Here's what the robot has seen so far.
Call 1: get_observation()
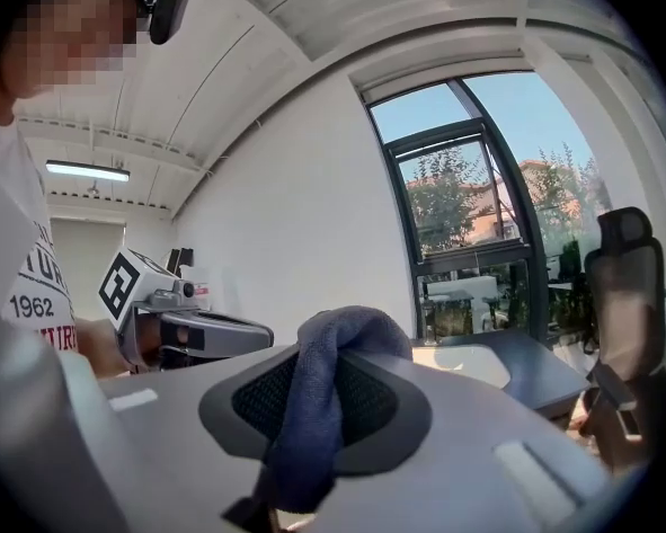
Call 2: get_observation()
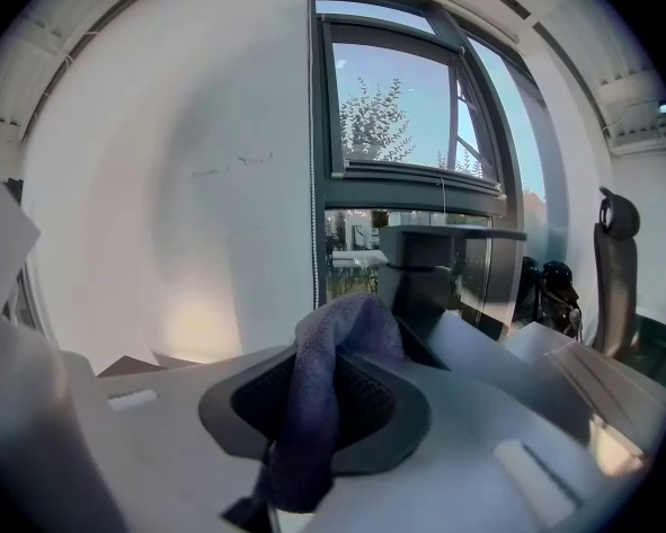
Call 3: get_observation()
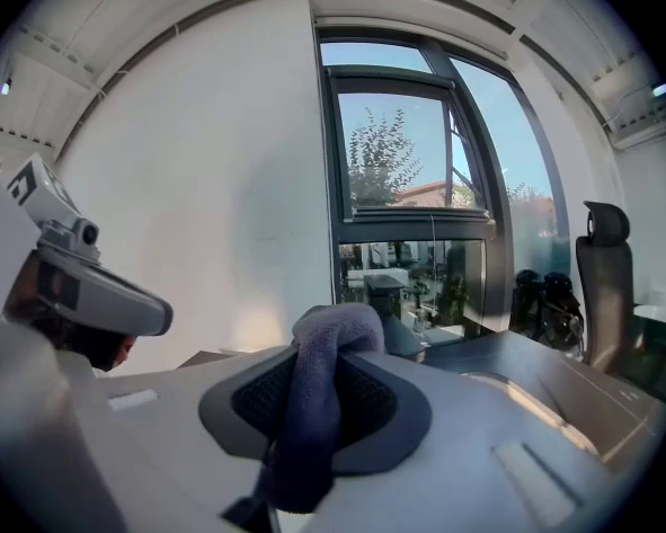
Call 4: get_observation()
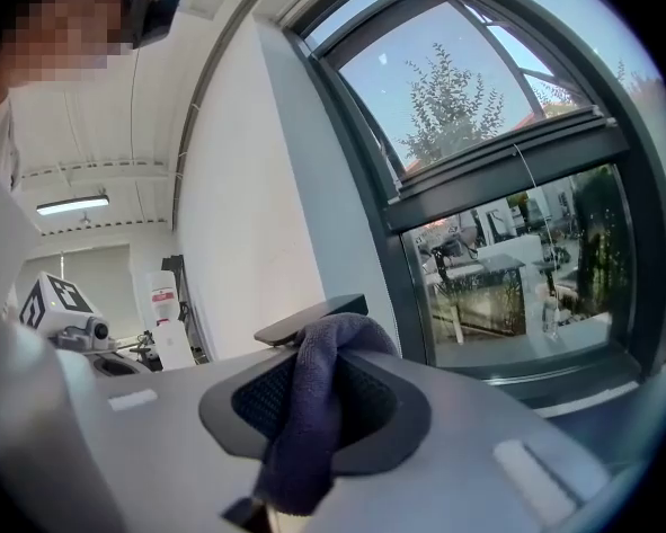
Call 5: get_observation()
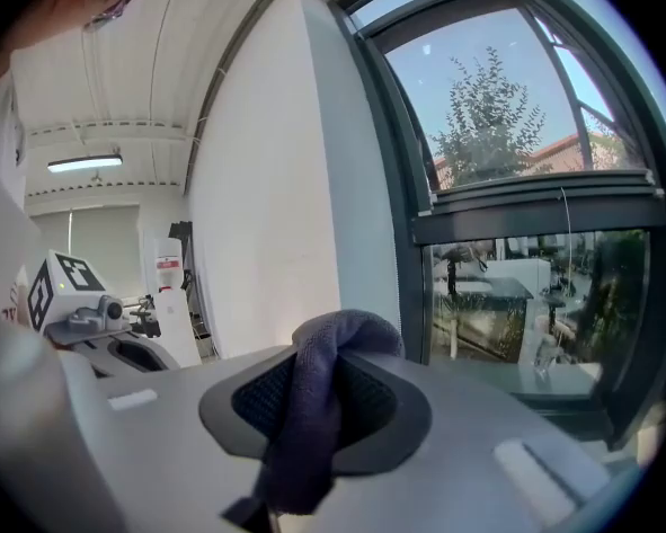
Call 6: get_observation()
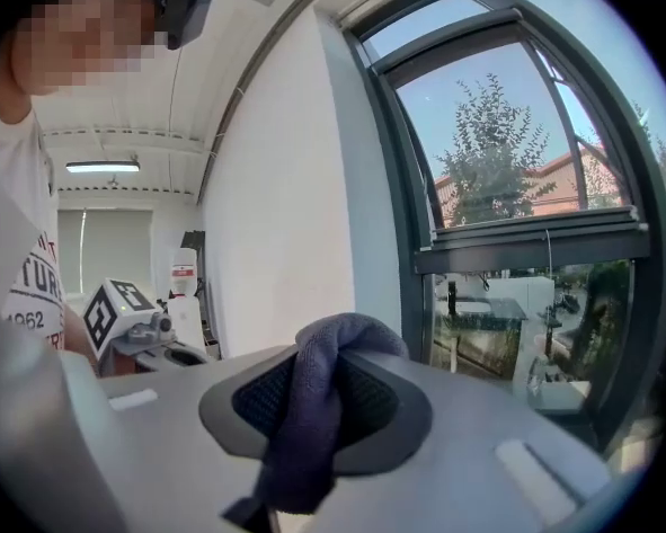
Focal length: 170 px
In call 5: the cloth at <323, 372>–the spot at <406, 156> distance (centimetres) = 52.2
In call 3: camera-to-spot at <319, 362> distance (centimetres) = 8.5
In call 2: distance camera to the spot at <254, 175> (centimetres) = 17.0
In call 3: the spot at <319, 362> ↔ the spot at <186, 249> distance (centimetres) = 47.7
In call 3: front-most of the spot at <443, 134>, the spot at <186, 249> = spot at <186, 249>
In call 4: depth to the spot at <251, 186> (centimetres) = 37.9
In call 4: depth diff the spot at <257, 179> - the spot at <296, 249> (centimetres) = 5.9
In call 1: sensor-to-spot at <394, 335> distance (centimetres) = 10.4
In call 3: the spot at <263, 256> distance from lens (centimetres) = 35.7
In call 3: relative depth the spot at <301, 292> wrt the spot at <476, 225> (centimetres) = -26.6
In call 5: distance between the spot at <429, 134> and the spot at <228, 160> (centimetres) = 80.3
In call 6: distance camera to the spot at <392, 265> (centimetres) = 45.5
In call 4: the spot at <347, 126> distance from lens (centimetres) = 45.2
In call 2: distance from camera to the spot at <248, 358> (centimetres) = 7.7
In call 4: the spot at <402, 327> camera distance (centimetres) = 44.3
